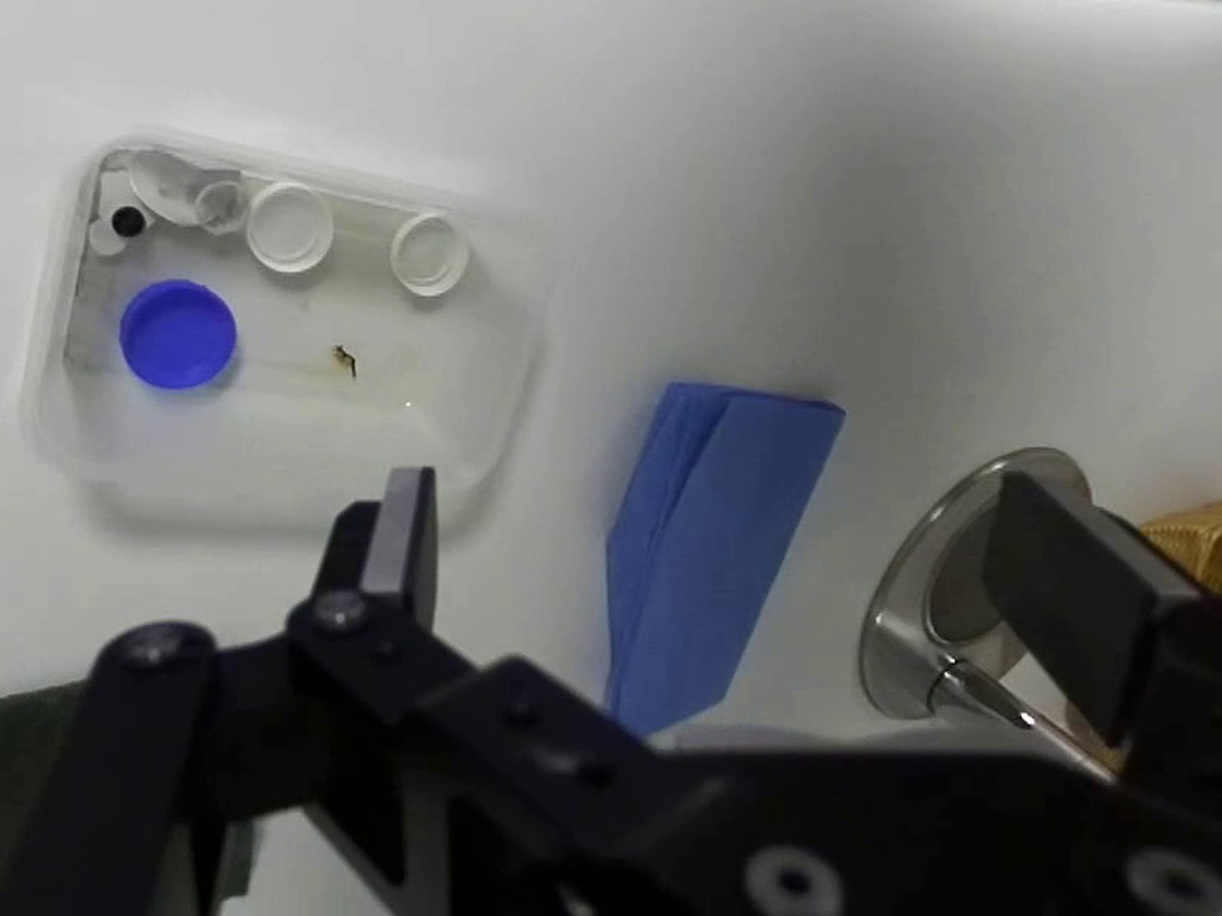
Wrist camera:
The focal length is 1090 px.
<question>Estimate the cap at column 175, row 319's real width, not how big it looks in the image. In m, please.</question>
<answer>0.039 m.</answer>
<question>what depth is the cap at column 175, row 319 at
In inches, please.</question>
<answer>15.2 in.</answer>
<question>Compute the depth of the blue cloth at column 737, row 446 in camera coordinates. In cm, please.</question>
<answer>53.0 cm.</answer>
